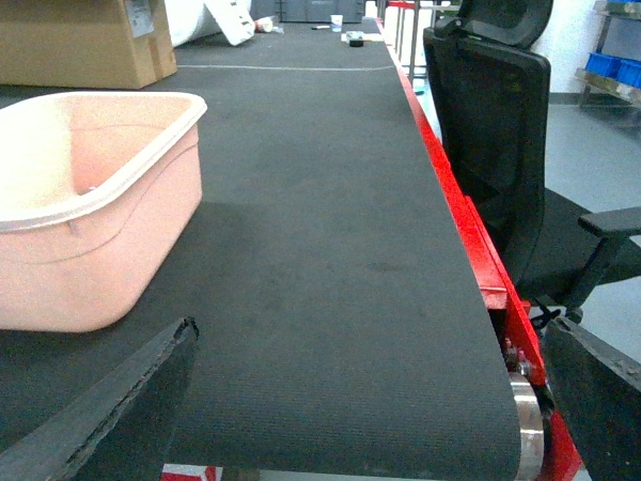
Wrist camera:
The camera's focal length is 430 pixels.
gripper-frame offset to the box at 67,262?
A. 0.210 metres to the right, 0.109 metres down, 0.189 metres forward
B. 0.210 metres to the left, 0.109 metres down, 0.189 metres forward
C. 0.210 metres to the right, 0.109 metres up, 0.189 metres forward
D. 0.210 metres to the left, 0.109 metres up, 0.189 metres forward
B
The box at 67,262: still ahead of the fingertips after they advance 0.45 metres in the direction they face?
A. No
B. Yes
A
